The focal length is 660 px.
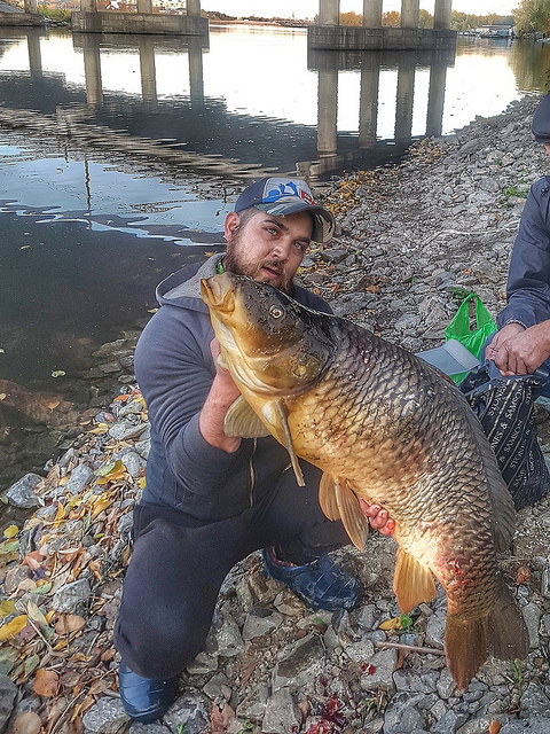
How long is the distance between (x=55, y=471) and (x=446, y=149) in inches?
573

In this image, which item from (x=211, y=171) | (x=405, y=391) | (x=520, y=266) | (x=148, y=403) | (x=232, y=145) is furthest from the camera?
(x=232, y=145)

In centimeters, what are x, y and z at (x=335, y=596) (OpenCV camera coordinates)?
(29, 112, 321)

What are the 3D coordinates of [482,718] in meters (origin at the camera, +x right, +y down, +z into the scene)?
(0.81, 1.37, 2.56)

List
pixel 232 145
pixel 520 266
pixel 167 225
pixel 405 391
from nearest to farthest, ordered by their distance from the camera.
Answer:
1. pixel 405 391
2. pixel 520 266
3. pixel 167 225
4. pixel 232 145

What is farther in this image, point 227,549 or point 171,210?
point 171,210

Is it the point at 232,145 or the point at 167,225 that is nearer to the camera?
the point at 167,225

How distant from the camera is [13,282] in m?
8.36

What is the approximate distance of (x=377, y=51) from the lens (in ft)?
174

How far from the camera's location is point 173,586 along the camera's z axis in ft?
9.29

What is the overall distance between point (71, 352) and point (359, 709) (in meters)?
4.97

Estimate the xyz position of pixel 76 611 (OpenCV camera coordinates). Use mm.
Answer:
(-1045, 1286, 3467)

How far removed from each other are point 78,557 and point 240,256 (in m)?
2.09

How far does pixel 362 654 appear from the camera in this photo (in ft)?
9.80

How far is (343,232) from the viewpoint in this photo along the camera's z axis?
10.2 m

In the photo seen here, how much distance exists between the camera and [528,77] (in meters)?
36.0

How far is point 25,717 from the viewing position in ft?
9.85

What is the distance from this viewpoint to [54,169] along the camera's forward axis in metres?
13.6

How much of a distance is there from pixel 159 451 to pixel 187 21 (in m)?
67.0

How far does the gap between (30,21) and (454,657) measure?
77460mm

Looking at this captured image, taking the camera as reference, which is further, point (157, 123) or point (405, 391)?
point (157, 123)

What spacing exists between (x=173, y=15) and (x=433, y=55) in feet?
80.9

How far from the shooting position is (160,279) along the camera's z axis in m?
8.69
